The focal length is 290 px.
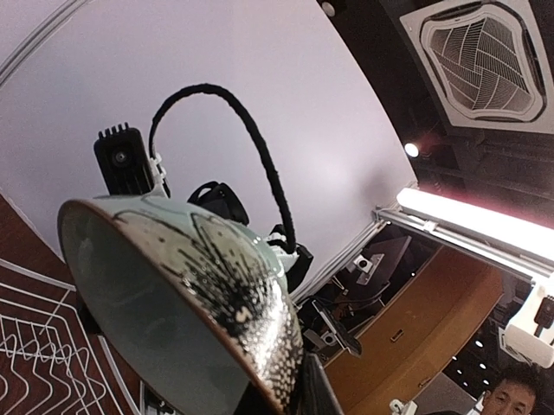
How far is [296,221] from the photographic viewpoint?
0.82 metres

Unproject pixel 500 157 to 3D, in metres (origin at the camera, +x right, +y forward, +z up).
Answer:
(1.848, 1.995, 0.501)

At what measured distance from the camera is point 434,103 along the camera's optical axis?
2281 millimetres

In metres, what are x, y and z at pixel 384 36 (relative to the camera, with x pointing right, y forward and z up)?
(0.911, 2.207, 1.636)

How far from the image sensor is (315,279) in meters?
0.87

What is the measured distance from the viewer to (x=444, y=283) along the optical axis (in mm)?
2711

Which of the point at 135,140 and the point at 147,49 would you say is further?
the point at 147,49

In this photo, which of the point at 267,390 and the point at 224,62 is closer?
the point at 267,390

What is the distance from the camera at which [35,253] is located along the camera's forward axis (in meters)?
0.47

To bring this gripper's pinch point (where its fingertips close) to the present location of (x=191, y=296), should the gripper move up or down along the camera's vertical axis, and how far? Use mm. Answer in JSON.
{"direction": "up", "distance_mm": 36}

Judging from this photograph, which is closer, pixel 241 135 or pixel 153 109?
pixel 153 109

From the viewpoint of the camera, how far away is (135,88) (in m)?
0.58

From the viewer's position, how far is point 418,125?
2723mm

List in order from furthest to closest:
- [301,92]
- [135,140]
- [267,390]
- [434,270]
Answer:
[434,270] → [301,92] → [135,140] → [267,390]

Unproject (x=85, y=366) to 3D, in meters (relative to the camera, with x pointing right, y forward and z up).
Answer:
(-0.351, 0.384, -0.264)

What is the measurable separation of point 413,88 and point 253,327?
300.6 cm

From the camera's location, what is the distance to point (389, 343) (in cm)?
259.8

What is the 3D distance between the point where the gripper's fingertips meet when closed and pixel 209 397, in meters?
0.06

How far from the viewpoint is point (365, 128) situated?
82.5cm

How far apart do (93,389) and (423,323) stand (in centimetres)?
288.4

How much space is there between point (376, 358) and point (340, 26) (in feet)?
10.37

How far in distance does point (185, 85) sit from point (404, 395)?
3.09m

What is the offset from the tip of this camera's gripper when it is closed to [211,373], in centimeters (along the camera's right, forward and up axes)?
(-3.5, 2.8, -2.1)

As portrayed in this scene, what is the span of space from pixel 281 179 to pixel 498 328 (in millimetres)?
4300

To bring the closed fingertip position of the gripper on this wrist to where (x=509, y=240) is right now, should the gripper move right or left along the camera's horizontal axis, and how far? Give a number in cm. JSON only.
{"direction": "right", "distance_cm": 44.6}

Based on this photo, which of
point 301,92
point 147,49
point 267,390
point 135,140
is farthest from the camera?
point 301,92

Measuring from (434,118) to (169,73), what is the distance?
2628 millimetres
